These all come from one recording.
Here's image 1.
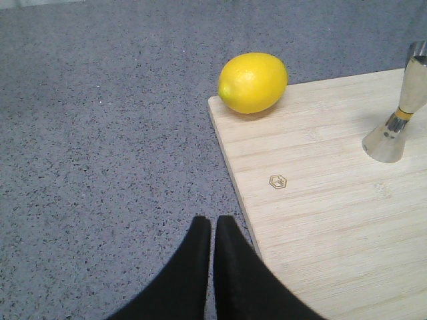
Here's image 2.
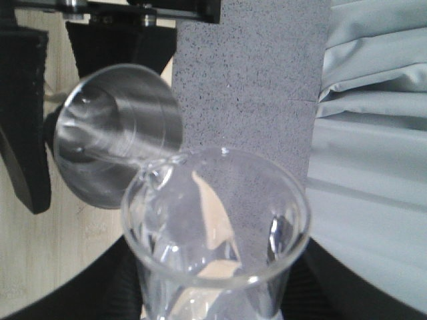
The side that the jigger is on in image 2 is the left.
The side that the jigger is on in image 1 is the right.
